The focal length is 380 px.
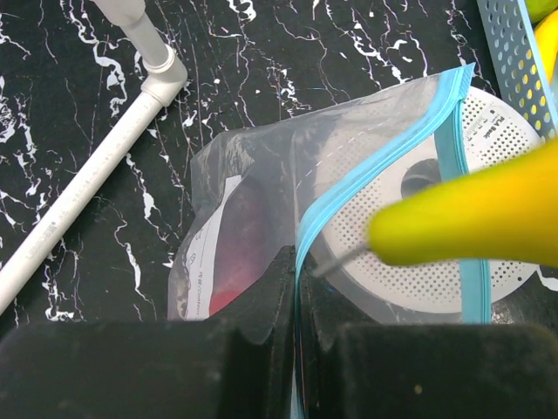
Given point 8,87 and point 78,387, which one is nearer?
point 78,387

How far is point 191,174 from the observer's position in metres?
0.407

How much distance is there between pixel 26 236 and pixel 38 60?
8.32 inches

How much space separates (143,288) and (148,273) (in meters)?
0.016

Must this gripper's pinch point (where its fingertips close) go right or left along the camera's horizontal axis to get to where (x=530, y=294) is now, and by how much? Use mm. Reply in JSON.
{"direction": "right", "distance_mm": 231}

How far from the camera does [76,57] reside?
457mm

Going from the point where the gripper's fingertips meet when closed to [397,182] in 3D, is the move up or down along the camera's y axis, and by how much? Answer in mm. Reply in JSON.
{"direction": "up", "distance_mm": 42}

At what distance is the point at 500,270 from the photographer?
0.285 metres

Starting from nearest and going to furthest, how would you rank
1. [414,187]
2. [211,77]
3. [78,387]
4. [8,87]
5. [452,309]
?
1. [78,387]
2. [452,309]
3. [414,187]
4. [211,77]
5. [8,87]

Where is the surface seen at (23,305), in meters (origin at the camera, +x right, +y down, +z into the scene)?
(-0.266, 0.100, 0.405)

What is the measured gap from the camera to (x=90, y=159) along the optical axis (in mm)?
396

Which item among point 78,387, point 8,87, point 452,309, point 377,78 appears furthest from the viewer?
point 8,87

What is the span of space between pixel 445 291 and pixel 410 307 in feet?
0.102

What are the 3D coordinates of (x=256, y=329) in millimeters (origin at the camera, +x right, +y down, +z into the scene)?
(-4, 23, 72)

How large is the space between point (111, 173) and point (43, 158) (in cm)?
8.5

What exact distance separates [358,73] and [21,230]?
0.404 meters

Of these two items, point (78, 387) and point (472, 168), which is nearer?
point (78, 387)

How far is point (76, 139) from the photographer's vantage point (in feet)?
1.428

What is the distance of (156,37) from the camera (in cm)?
35.6

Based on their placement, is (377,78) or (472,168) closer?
(472,168)

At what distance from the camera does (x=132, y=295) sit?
15.40 inches

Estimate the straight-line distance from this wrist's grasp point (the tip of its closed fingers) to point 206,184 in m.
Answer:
0.263

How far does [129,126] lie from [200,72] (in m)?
0.100

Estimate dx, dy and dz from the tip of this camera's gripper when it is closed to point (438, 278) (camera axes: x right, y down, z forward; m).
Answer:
(0.120, 0.035, 0.142)

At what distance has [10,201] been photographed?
1.416ft

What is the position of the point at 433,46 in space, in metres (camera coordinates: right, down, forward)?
(0.169, -0.177, 0.399)

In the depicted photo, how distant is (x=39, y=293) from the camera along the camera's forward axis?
1.330 feet
